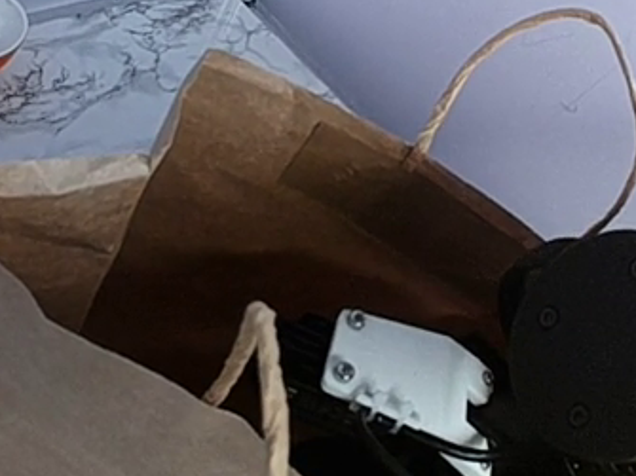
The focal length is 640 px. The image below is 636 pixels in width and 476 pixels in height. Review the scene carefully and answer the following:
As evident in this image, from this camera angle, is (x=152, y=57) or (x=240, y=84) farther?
(x=152, y=57)

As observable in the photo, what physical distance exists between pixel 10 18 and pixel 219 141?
41.7 centimetres

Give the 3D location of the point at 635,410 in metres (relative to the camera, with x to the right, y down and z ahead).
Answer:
(0.074, 0.041, 0.134)

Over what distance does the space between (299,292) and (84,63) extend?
17.23 inches

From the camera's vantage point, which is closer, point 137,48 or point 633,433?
point 633,433

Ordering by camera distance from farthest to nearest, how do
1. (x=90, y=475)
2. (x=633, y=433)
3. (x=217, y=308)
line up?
(x=217, y=308), (x=90, y=475), (x=633, y=433)

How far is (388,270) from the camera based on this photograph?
0.285m

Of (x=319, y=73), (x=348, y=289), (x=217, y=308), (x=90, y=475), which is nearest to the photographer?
(x=90, y=475)

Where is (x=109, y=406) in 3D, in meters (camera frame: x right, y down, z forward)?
(-0.059, 0.049, 0.173)

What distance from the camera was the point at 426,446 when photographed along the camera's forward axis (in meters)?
0.217

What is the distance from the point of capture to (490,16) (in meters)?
0.678

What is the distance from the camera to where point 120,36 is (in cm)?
66.0

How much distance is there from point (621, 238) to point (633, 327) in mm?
23

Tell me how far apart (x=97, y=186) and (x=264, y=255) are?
0.322ft

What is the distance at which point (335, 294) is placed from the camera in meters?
0.299

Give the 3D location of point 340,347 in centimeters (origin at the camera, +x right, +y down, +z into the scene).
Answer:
(0.8, 3.8, 21.8)

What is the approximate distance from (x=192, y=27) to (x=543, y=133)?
430mm

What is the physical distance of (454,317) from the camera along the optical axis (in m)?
0.291

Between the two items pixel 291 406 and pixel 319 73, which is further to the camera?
pixel 319 73

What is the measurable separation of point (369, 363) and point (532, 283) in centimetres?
7.4

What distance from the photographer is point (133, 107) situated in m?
0.609

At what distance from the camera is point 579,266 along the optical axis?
0.510 ft

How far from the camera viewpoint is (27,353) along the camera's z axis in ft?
0.595
